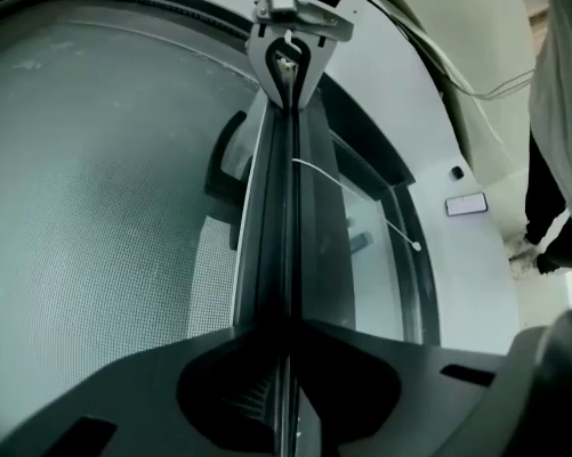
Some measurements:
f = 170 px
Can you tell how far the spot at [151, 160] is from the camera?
15.4 cm
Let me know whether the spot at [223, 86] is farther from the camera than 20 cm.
yes
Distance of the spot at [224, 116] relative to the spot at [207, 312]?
28.2 cm
